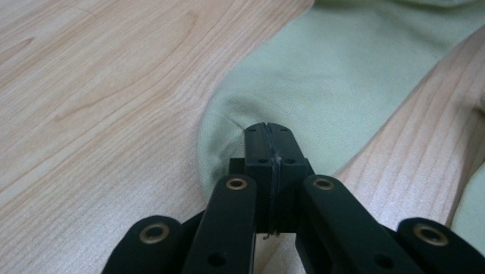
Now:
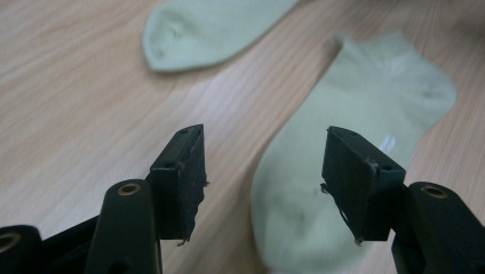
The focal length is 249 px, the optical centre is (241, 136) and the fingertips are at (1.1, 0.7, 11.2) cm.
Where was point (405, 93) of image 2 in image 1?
out of view
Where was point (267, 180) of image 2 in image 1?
out of view
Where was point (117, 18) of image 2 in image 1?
[158, 87]
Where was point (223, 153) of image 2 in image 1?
out of view
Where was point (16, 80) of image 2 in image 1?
[19, 197]
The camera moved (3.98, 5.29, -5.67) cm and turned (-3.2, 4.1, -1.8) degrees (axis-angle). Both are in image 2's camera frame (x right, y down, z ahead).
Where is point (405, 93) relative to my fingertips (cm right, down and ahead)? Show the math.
In image 1: out of view, so can't triangulate
Depth ≈ 17.2 cm
Right of the camera ≈ 11.5 cm
Down from the camera ≈ -3.1 cm
From the fingertips = (right, down, depth) - fingertips = (11.5, -3.1, 17.2) - (1.1, 0.7, 11.2) = (10.4, -3.8, 6.0) cm
Between the fingers? no
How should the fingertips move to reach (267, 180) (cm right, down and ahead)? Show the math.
In image 1: out of view, so can't triangulate
Depth ≈ 14.3 cm
Right of the camera = (x - centre x) * depth / focal length = (267 - 241) * 14.3 / 249 = 1.5 cm
Down from the camera = (y - centre y) * depth / focal length = (180 - 136) * 14.3 / 249 = 2.5 cm
From the fingertips = (right, down, depth) - fingertips = (1.5, 2.5, 14.3) - (1.1, 0.7, 11.2) = (0.4, 1.8, 3.1) cm
Between the fingers? no
